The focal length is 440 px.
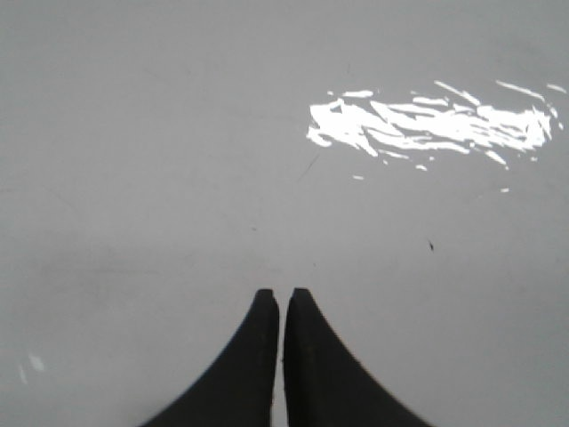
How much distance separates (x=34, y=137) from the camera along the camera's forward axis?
0.21 m

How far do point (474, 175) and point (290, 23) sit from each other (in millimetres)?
126

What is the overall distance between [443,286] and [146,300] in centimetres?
13.2

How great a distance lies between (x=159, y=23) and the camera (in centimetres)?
23.6

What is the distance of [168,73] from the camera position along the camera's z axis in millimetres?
226

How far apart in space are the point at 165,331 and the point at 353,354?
81 millimetres

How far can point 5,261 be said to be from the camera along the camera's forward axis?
19.1cm

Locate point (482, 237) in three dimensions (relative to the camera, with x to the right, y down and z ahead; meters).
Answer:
(0.093, 0.019, 0.208)

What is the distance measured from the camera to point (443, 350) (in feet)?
0.63

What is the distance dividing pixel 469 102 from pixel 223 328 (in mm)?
167

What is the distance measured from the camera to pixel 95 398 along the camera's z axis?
176 mm

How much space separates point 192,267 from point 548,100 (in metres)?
0.20

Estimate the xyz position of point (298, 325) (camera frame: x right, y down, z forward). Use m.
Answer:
(0.003, 0.027, 0.093)

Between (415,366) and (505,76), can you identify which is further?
(505,76)

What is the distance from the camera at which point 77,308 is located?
0.614 feet

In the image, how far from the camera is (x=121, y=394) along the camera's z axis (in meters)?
0.18

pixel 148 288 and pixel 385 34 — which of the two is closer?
pixel 148 288

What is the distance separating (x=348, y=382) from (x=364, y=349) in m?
0.12

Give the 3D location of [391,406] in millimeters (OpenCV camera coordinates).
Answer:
(16, 32, 67)

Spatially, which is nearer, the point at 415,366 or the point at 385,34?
the point at 415,366

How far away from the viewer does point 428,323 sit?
0.638 ft
